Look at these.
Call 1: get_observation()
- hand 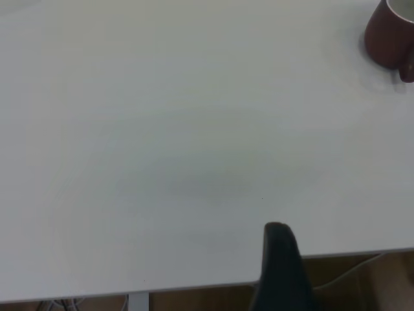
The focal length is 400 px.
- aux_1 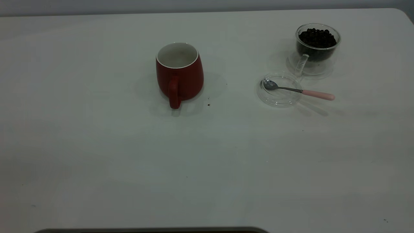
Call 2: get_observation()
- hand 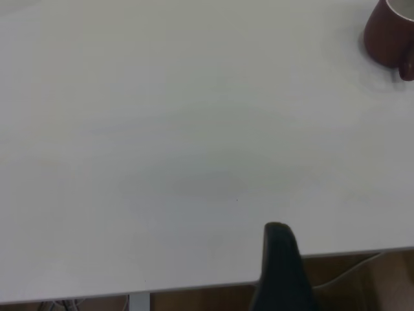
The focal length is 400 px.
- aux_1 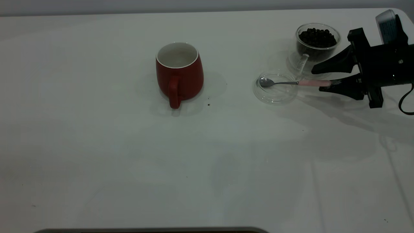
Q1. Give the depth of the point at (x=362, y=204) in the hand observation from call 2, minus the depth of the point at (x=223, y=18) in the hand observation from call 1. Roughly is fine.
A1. -127 mm.

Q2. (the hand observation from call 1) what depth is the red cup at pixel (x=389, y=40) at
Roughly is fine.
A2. About 479 mm.

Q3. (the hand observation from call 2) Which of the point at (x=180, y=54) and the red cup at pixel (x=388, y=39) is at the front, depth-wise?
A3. The red cup at pixel (x=388, y=39).

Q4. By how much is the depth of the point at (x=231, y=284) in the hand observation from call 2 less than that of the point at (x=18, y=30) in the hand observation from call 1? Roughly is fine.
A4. 162 mm.

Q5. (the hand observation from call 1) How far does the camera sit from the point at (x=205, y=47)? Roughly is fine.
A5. About 558 mm.

